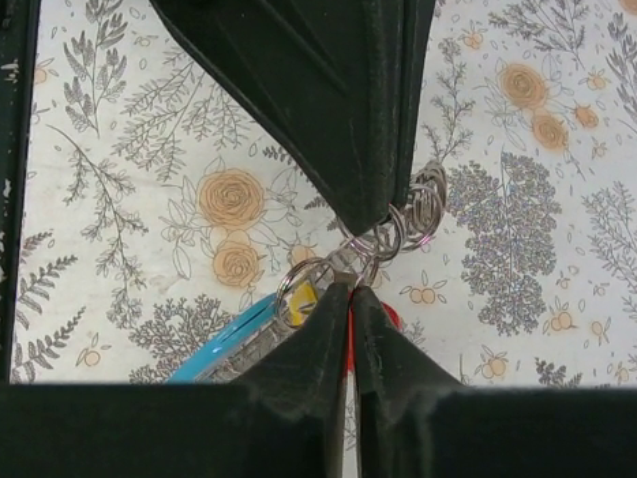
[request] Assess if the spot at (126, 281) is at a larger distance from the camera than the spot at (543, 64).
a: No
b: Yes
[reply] a
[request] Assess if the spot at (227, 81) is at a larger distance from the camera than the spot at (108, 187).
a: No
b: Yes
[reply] a
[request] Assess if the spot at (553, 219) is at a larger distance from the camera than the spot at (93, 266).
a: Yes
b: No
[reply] a
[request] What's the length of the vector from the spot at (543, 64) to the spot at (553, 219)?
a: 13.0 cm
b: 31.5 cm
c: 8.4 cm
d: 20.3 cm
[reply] a
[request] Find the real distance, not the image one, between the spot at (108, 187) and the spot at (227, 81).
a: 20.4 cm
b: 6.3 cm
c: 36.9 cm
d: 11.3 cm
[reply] a
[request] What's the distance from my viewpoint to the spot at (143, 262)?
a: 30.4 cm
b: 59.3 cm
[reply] a
